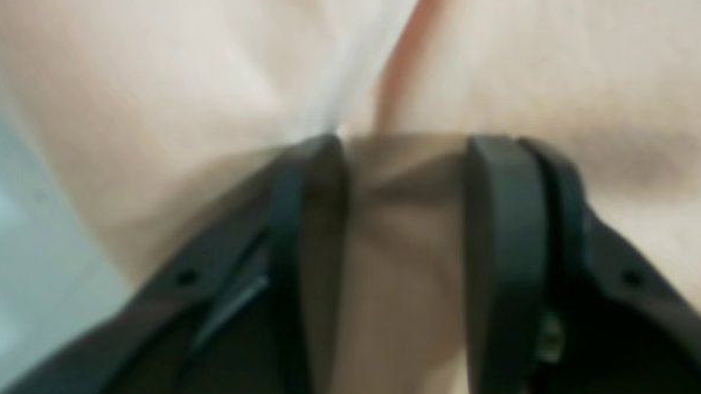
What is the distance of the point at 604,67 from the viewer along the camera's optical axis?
0.388 feet

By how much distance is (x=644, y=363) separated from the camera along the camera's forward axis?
7.0cm

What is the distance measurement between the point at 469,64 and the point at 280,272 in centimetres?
5.5

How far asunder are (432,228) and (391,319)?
0.059ft

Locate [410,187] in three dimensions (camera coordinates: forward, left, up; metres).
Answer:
(0.114, -0.011, 0.002)

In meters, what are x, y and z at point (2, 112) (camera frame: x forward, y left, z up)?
(0.107, 0.054, 0.013)

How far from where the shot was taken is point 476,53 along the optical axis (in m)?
0.115

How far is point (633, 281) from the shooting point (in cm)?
7.8

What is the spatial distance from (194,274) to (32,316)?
46 millimetres

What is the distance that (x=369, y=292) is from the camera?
0.113m

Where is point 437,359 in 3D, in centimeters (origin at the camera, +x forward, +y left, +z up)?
(11.2, -1.6, -2.9)

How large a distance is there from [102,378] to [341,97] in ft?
0.209

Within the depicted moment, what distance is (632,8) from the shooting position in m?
0.119

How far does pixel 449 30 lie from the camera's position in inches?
4.52

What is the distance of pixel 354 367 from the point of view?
11.4 cm

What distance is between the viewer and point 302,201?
8.9 centimetres
